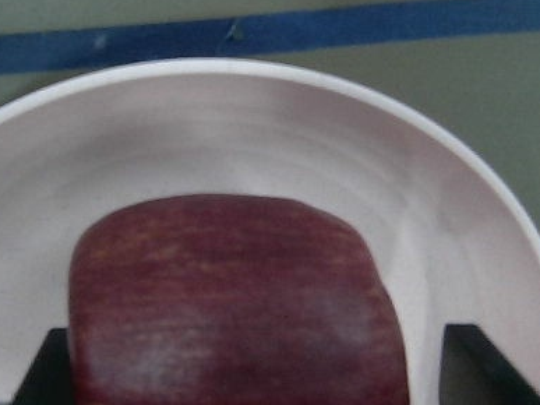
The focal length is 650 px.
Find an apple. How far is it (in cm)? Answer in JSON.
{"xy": [239, 352], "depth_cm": 11.7}
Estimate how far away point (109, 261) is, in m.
0.130
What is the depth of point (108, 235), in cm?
13.7
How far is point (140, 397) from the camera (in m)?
0.115
